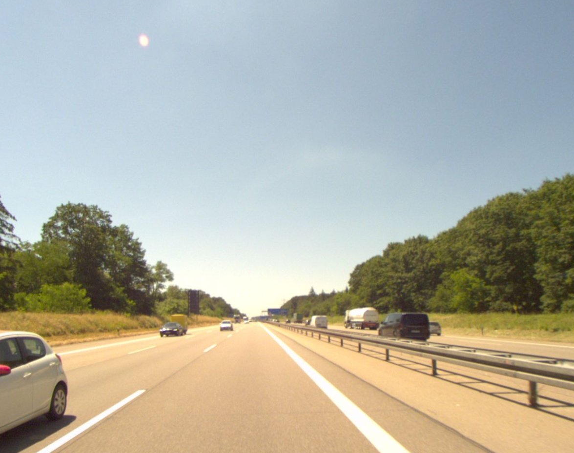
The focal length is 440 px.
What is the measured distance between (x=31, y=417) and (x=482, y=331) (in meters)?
47.6

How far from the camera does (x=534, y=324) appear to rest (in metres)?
41.2

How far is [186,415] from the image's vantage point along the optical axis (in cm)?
709

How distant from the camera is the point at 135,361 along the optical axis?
1707cm

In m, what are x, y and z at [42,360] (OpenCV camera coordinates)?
(-3.73, 2.00, 6.18)

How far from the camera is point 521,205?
228 feet

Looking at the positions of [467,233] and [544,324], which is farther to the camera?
[467,233]

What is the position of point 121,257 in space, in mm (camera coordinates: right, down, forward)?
(-27434, 5157, 71367)

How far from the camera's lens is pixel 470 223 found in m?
82.5

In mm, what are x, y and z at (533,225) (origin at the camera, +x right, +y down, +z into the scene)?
(35760, 654, 70032)

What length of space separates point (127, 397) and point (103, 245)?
63.8m

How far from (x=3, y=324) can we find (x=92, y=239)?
41.9m

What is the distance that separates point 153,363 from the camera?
1599cm

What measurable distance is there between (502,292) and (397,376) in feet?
215

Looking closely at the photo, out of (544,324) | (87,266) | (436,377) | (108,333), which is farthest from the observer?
(87,266)

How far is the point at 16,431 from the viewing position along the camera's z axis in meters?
5.09

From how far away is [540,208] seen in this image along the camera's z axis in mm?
67541

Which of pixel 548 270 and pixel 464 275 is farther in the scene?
pixel 464 275

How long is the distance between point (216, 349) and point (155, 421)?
52.8 feet

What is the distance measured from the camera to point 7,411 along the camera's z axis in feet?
16.3

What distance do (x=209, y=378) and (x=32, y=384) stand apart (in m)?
6.46

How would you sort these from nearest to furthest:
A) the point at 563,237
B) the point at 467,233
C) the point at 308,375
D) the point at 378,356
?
the point at 308,375 → the point at 378,356 → the point at 563,237 → the point at 467,233
